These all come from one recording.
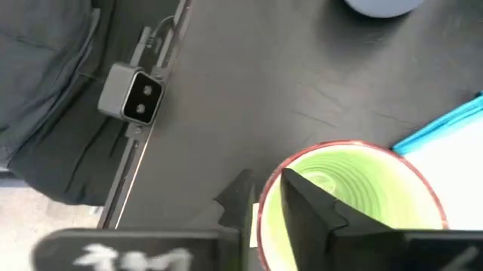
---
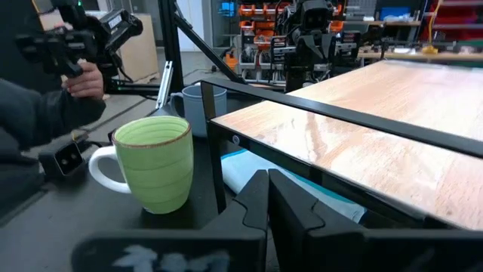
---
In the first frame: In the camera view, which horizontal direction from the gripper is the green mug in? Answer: Right
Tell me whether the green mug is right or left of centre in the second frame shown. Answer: Left
